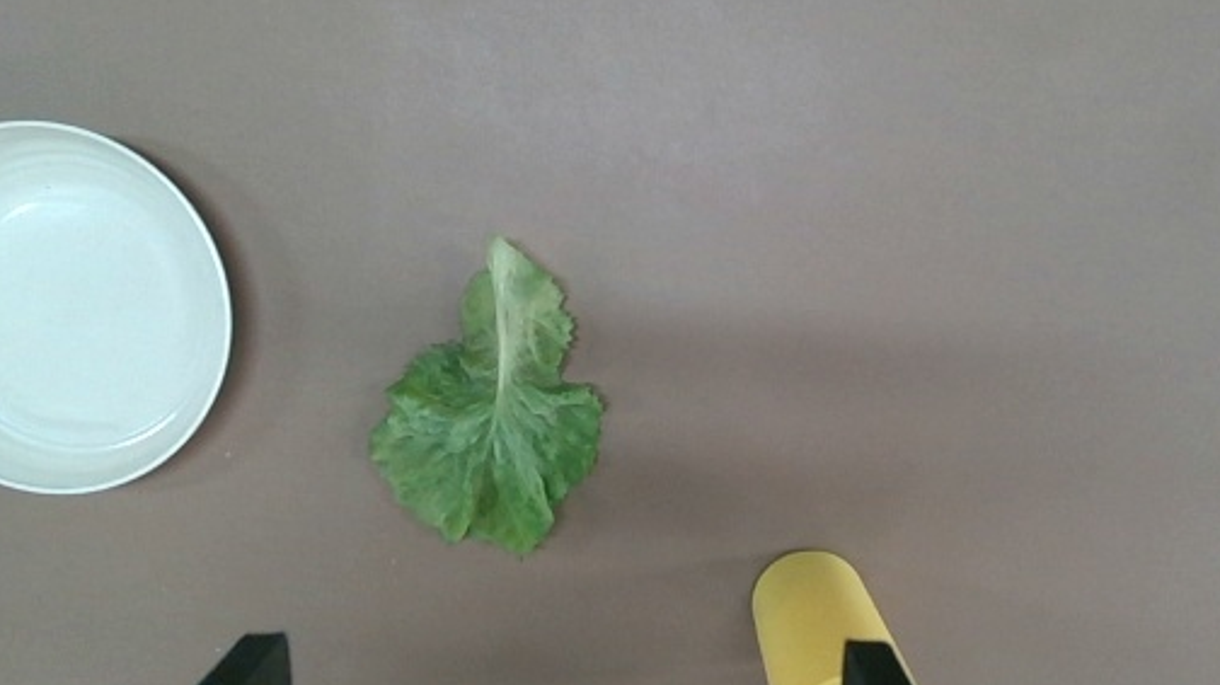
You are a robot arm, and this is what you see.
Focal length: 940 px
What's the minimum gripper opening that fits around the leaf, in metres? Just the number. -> 0.112
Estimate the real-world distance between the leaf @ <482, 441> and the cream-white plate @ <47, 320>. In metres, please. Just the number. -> 0.251
